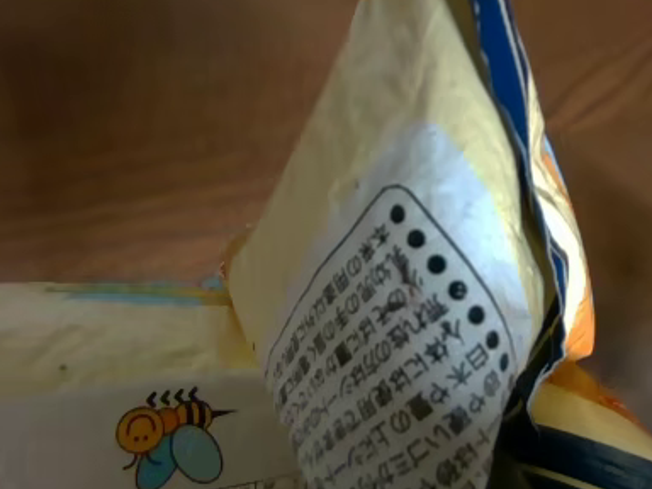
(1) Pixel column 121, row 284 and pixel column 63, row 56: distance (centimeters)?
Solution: 12.6
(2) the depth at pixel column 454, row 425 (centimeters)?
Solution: 5.8
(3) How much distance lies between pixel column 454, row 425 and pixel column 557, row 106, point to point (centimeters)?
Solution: 41.7
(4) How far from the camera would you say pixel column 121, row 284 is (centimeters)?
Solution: 31.6
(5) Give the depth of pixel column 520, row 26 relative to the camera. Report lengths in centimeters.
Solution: 41.3
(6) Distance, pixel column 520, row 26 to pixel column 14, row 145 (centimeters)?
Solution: 34.8
